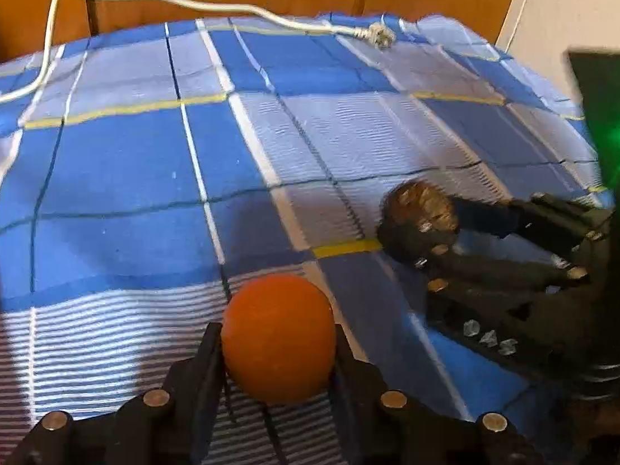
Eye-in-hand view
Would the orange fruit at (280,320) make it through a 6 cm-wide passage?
yes
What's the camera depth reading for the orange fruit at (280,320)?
roughly 9.6 cm
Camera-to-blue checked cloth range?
roughly 20.3 cm
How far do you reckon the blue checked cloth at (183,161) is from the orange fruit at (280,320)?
roughly 14.0 cm
